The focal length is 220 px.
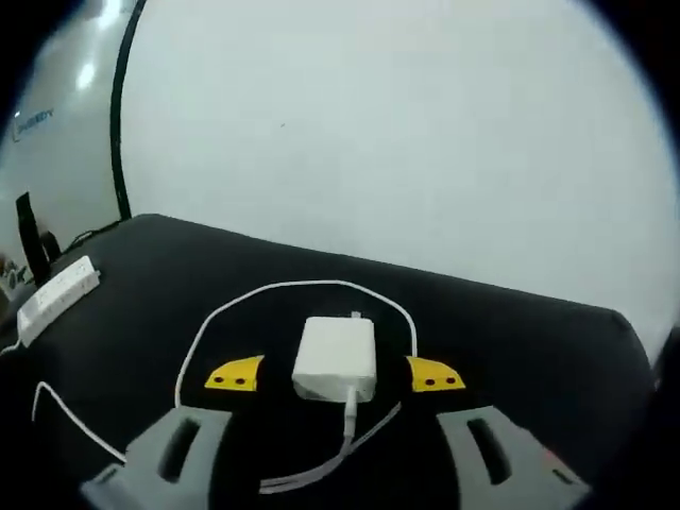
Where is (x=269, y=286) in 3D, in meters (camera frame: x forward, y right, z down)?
(0.212, -0.068, 0.030)

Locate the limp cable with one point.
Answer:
(221,307)

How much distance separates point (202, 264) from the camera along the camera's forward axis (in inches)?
9.72

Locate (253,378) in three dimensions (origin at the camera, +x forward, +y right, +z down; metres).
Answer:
(0.077, -0.035, 0.051)

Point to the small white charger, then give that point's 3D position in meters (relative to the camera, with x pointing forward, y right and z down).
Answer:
(337, 357), at (0.108, -0.001, 0.053)

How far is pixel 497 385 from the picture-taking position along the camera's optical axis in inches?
4.11

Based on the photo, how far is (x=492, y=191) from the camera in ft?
0.570

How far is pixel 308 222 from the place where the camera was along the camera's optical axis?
0.279 m

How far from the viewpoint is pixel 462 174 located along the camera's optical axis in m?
0.181

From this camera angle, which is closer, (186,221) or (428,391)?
(428,391)

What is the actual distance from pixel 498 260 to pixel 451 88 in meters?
0.183

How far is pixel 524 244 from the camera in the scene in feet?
0.582

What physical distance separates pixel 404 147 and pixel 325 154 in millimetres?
86

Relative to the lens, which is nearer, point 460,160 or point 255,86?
point 460,160

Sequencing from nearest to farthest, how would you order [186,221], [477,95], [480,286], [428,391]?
[428,391] → [477,95] → [480,286] → [186,221]

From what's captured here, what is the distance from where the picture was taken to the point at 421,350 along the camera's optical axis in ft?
0.468

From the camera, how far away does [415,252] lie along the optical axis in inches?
9.32

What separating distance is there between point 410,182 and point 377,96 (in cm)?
9.5

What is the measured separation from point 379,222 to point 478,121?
0.152 meters
